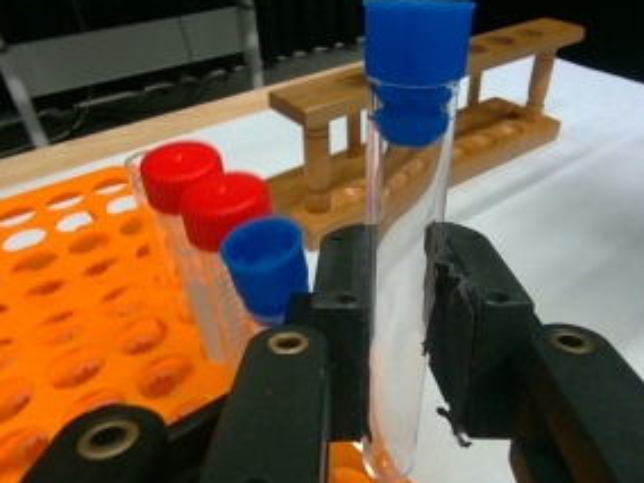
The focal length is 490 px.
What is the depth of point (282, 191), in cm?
31.2
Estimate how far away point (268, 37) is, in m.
2.276
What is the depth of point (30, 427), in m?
0.147
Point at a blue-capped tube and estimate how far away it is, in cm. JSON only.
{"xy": [418, 28], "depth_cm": 5.8}
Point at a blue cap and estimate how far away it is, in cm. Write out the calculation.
Position in the image: (261, 248)
Edge pixels: (235, 285), (303, 254)
Span in the image = √((303 − 235)² + (285 − 254)²) = 75 px
Real span ≈ 1.5 cm
Distance = focal length × real span ÷ span in the image = 490 × 1.5 ÷ 75 = 9.8 cm
